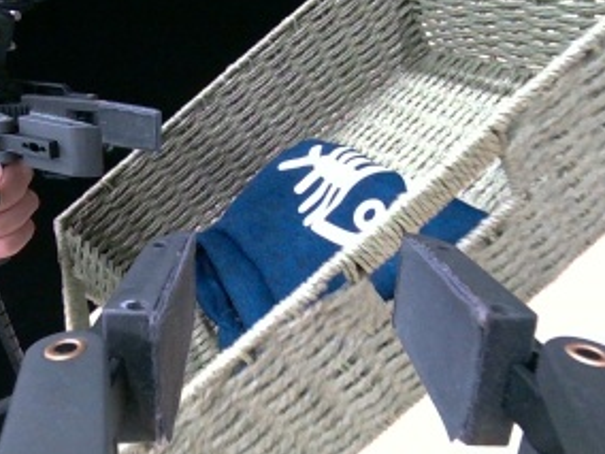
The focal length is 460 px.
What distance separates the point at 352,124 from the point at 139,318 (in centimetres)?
42.1

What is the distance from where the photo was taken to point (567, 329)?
0.842ft

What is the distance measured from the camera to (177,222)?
0.430 meters

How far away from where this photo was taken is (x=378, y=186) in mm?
298

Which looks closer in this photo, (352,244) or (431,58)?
(352,244)

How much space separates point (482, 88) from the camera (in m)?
0.408

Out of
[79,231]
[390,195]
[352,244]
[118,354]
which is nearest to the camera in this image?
[118,354]

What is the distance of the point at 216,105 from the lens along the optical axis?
1.326 feet

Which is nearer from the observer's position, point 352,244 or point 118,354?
point 118,354

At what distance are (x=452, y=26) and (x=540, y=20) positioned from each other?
9.0cm

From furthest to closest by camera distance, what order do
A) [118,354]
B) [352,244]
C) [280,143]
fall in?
[280,143]
[352,244]
[118,354]

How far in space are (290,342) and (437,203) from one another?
3.40 inches

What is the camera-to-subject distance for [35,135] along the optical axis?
20.4 centimetres

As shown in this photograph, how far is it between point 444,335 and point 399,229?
0.398 ft

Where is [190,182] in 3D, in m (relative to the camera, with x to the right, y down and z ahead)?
(-0.104, -0.041, 0.420)

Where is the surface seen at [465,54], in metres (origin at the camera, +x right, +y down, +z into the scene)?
(0.148, -0.159, 0.445)

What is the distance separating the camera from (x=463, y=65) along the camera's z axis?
443 mm

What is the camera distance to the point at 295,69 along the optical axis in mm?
427

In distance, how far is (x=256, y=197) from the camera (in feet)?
1.231

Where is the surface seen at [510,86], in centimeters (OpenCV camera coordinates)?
(16.6, -11.3, 39.4)

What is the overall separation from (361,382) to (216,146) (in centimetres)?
26.5

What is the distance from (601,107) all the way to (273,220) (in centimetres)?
20.8
